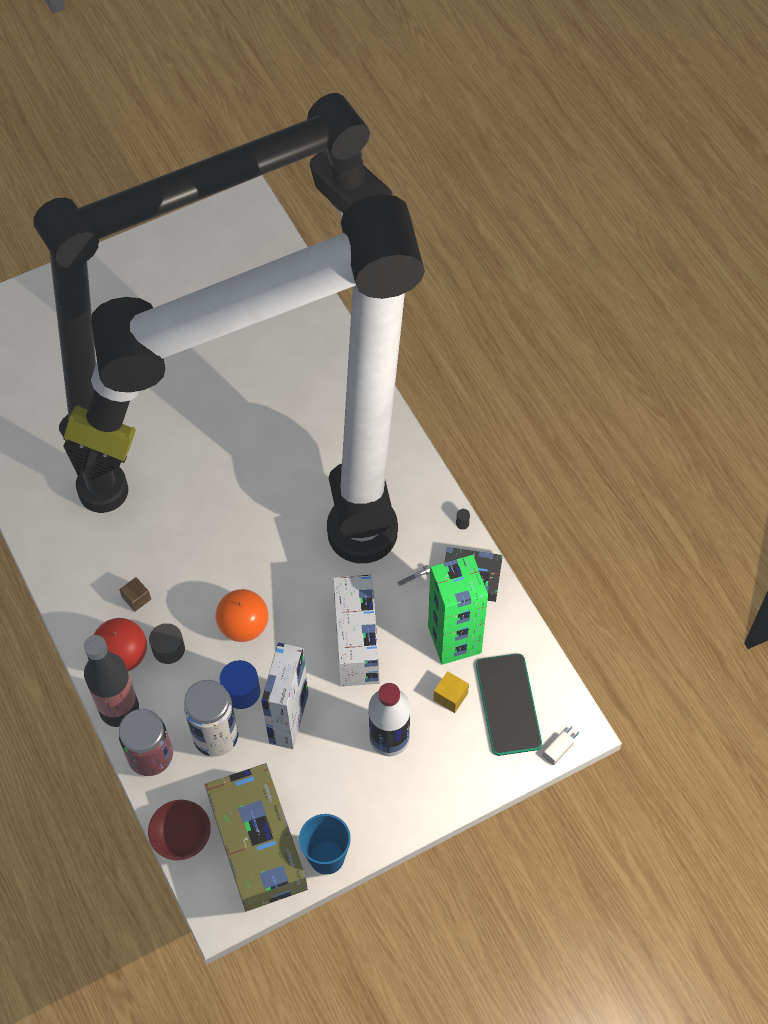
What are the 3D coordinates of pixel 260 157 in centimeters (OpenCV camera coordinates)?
(-16.2, -46.4, 221.5)

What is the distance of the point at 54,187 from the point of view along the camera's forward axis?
12.333ft

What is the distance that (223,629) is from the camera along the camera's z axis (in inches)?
99.25

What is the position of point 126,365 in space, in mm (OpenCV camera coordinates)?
(-325, -185, 2136)

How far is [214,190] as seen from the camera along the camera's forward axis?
7.232 feet

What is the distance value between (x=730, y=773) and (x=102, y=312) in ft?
5.10

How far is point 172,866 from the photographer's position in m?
2.40

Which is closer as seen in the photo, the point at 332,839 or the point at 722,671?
the point at 332,839

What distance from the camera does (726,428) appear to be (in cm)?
345.3

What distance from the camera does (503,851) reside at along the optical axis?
3.04 meters

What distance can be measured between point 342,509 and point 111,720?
459 mm

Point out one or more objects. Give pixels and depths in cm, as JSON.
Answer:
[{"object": "bottle", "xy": [389, 720], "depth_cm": 236.3}, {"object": "box", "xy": [457, 609], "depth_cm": 238.3}]

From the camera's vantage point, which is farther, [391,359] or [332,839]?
[332,839]

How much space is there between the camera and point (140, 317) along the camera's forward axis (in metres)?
2.14

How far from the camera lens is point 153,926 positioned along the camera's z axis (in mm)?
2975

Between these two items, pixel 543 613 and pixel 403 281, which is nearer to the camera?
pixel 403 281

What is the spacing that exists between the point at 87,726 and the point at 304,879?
3.080 ft

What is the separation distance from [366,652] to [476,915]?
2.463 feet
